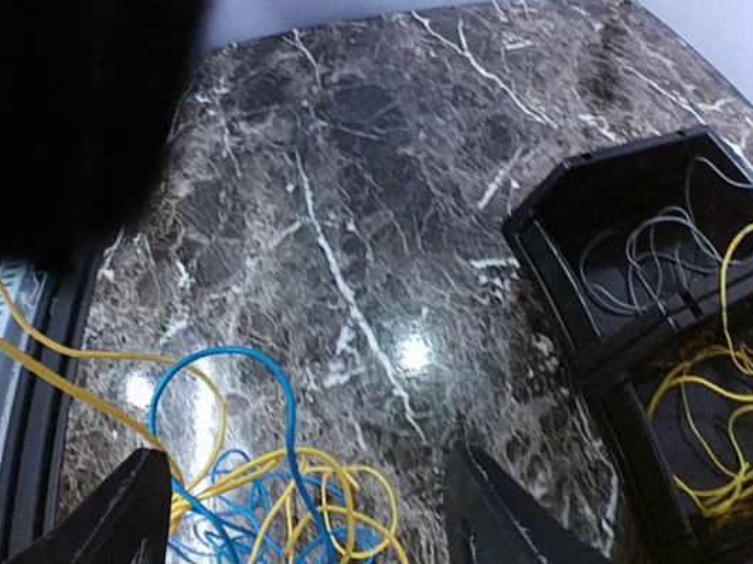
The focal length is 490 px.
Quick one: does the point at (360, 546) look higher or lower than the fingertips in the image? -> lower
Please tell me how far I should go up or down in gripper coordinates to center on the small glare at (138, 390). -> down 150 millimeters
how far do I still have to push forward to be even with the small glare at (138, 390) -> 168 millimeters
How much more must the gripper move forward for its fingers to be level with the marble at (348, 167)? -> 336 millimeters
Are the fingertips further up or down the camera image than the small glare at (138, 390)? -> down
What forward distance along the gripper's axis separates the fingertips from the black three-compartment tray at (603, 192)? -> 210 millimeters
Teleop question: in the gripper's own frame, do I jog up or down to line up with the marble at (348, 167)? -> down
